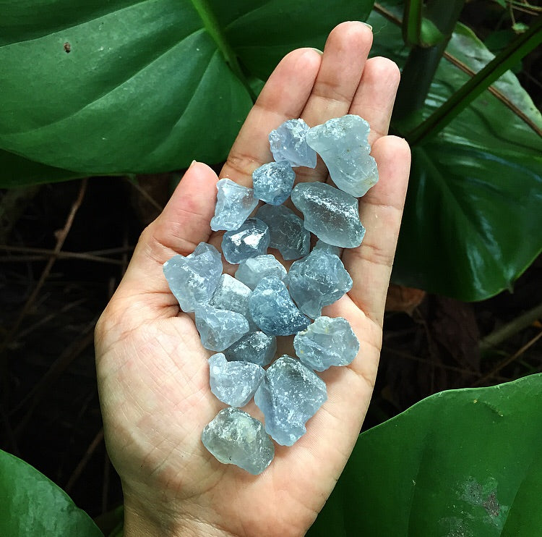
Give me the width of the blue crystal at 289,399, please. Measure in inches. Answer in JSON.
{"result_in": 0.9}

